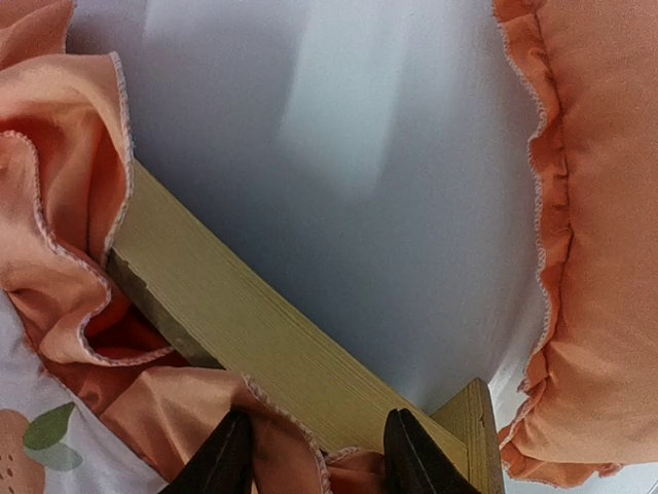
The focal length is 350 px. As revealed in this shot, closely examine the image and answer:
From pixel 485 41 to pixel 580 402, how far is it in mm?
176

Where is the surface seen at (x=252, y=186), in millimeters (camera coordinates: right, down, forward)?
(-38, -34, 192)

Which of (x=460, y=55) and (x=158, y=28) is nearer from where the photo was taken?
(x=460, y=55)

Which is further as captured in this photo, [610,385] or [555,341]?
[555,341]

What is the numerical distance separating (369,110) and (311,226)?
2.65 inches

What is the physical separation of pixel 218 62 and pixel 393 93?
0.349 feet

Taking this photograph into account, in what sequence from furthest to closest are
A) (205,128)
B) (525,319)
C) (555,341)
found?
(205,128) > (525,319) > (555,341)

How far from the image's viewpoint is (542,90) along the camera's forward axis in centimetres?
12.1

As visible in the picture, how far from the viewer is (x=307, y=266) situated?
0.189 meters

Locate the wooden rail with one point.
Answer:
(257, 340)

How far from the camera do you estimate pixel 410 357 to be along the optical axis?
0.181 metres

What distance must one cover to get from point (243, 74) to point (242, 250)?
4.02 inches

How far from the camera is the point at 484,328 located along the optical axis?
0.550 ft

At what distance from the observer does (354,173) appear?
0.575ft

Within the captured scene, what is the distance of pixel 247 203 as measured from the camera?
0.635ft

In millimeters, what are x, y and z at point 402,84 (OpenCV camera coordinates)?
(40, -81, 160)

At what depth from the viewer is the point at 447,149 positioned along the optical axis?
16.0cm

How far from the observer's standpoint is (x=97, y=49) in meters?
0.206
